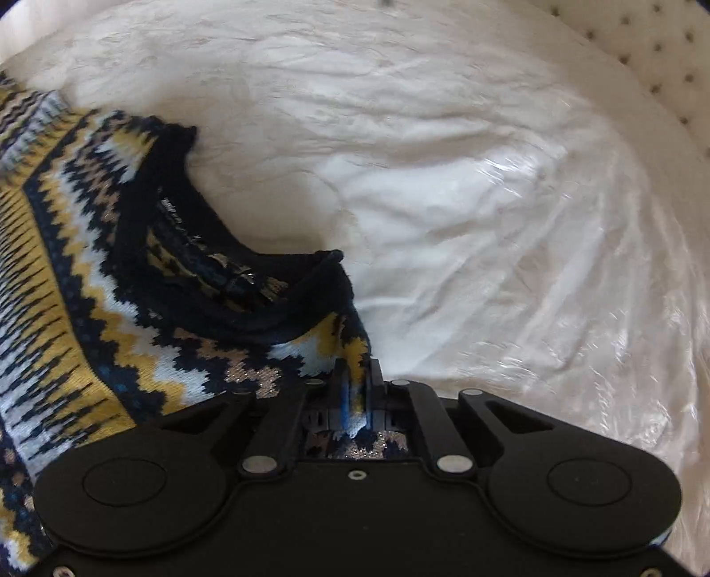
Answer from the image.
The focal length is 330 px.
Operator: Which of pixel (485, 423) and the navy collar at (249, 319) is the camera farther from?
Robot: The navy collar at (249, 319).
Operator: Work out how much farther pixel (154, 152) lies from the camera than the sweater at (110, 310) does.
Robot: Around 4.4 cm.
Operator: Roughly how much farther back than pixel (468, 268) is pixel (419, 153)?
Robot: Around 3.1 cm.
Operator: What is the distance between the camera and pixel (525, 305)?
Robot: Around 18.5 cm.
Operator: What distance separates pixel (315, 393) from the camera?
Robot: Around 9.5 cm.
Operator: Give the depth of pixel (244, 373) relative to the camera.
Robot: Around 13.0 cm.
